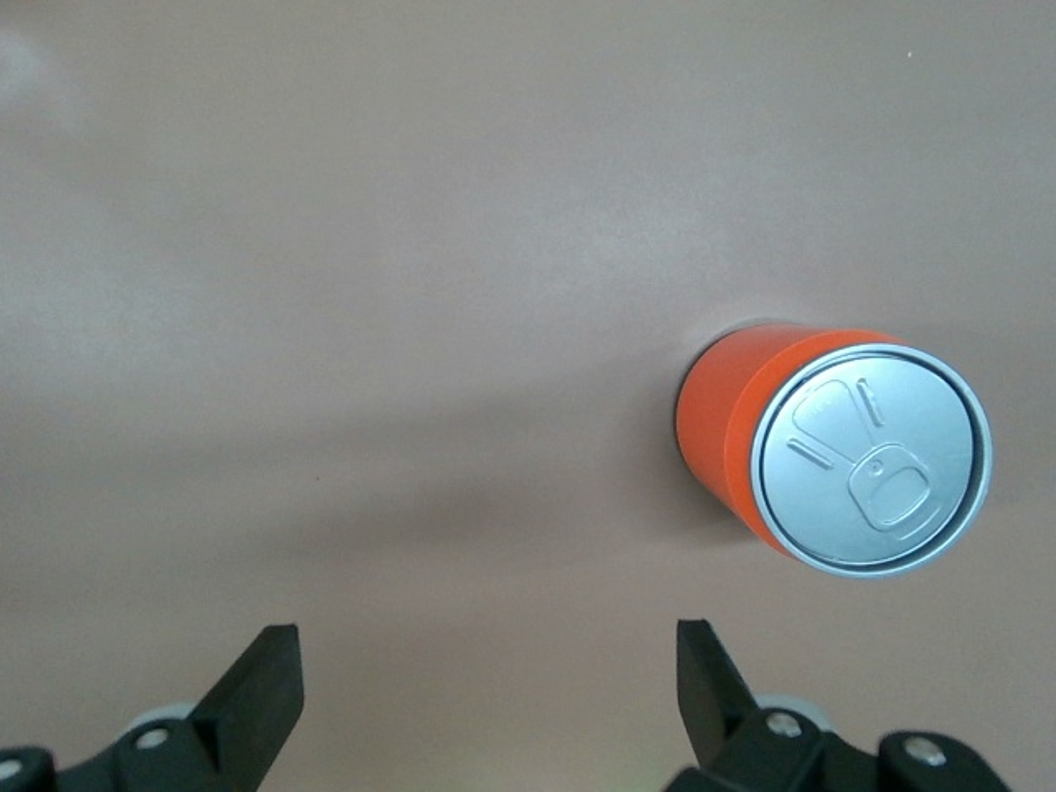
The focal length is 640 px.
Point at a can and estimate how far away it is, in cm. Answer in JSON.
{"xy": [842, 441], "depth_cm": 43.5}
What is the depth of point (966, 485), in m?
0.442
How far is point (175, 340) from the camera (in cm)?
63.1
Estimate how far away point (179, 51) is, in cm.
59.2
